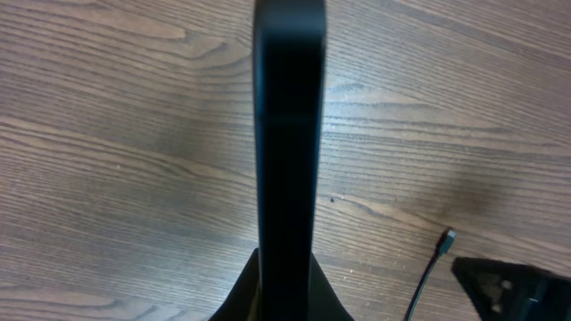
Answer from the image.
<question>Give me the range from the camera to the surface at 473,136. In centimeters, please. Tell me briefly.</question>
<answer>The z-distance from the camera to the surface at 473,136 is 32.8 centimeters.</answer>
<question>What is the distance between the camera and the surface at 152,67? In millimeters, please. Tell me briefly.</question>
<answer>From where the picture was taken, the surface at 152,67 is about 277 millimeters away.</answer>
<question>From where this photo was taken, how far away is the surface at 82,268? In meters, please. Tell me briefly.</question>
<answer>Relative to the camera, the surface at 82,268 sits at a depth of 0.293 meters.</answer>
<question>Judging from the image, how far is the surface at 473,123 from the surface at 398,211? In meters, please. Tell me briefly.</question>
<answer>The surface at 473,123 and the surface at 398,211 sit about 0.131 meters from each other.</answer>
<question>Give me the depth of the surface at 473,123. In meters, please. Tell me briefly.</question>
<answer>The surface at 473,123 appears at a camera distance of 0.326 meters.</answer>
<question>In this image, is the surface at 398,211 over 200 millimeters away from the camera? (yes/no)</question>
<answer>Yes.</answer>
